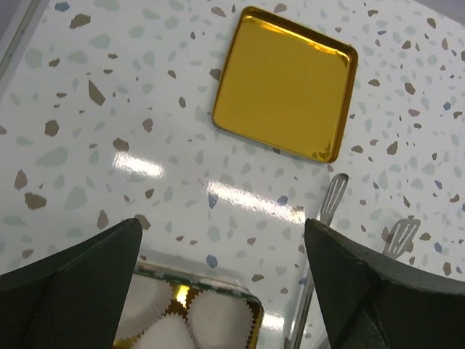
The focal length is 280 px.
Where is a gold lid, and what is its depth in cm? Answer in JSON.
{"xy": [287, 91], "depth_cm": 37.8}
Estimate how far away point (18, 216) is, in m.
0.295
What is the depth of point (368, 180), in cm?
39.0
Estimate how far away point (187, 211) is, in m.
0.333
